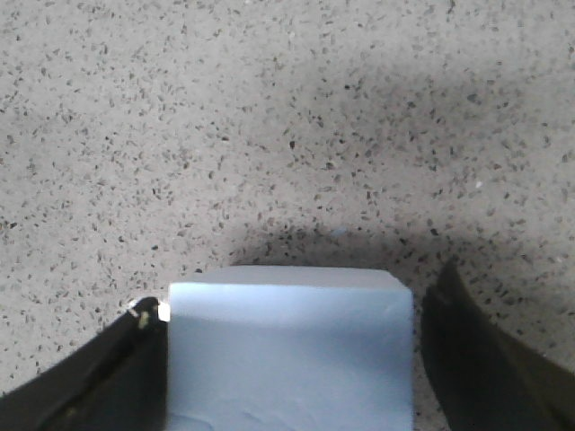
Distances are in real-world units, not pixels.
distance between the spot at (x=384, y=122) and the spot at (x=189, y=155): 7.5 cm
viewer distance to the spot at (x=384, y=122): 16.4 cm
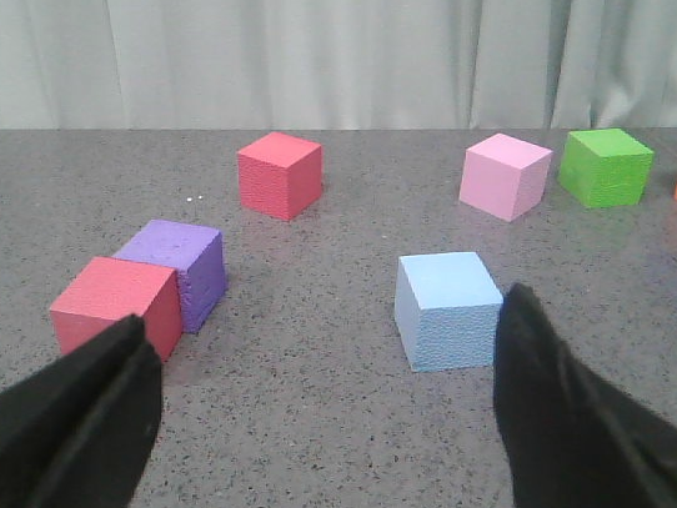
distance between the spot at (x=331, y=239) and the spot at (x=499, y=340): 46.8 cm
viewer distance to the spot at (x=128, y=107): 76.5 cm
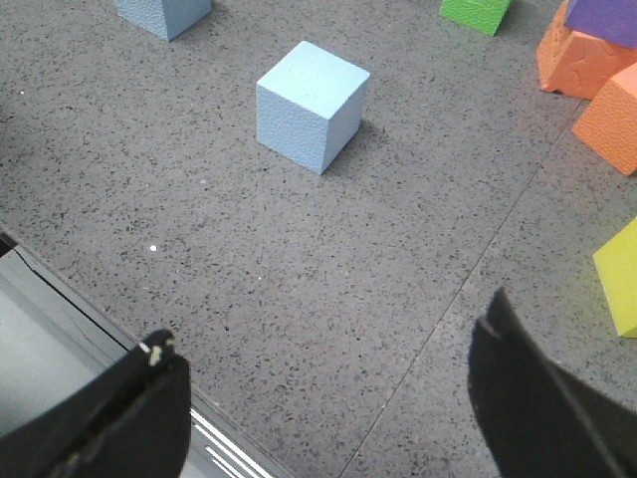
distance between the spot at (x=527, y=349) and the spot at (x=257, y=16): 45.0 cm
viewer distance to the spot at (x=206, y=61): 43.1 cm
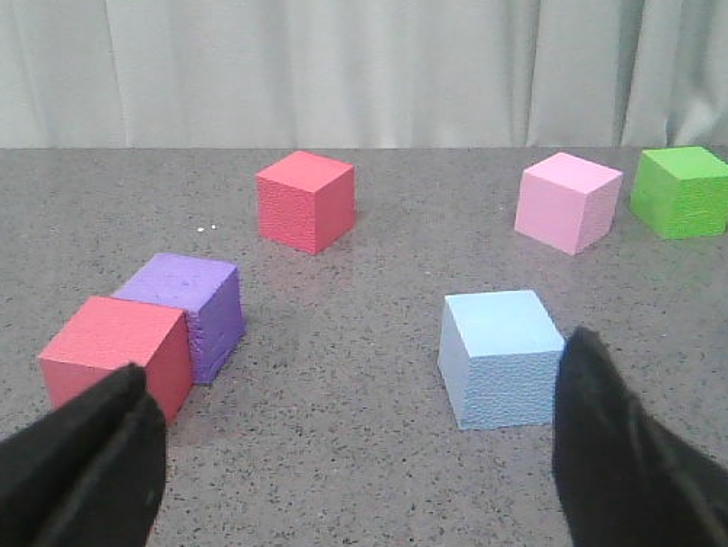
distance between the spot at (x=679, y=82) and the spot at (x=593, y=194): 29.3 cm
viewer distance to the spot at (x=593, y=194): 58.3 cm
